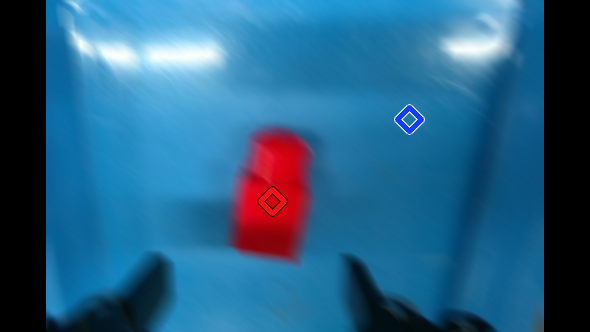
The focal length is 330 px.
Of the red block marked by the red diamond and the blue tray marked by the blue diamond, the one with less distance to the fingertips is the red block.
